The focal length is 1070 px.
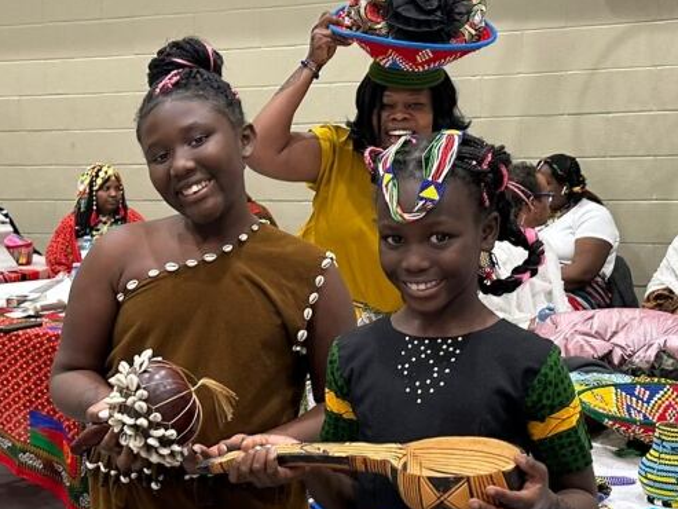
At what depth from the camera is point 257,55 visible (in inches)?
236

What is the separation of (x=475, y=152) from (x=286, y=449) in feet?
1.36

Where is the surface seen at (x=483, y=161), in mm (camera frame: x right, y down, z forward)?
(171, -110, 1271)

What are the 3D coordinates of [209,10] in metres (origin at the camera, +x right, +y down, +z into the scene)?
(-0.73, -1.38, 6.06)

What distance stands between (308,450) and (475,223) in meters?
0.33

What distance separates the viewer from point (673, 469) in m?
2.78

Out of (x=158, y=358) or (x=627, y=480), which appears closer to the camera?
(x=158, y=358)

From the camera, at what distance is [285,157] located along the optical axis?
2.54m

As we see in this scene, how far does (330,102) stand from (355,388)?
471 cm

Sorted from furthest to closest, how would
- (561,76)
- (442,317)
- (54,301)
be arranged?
1. (561,76)
2. (54,301)
3. (442,317)

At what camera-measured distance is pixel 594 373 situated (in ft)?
12.0

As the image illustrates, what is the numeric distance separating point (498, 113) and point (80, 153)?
8.34ft

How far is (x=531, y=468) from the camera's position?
110 cm

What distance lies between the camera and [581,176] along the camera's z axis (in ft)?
17.2

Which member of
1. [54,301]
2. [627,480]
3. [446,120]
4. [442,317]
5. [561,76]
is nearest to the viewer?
[442,317]

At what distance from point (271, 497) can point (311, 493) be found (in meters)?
0.11

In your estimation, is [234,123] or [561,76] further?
[561,76]

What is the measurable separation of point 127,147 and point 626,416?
13.2 ft

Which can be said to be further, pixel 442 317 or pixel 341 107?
pixel 341 107

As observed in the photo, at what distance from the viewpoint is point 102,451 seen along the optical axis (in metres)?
1.30

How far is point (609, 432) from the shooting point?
346 cm

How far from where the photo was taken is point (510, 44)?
549 centimetres

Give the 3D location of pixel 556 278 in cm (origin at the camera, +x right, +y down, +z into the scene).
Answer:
(92, 10, 452)
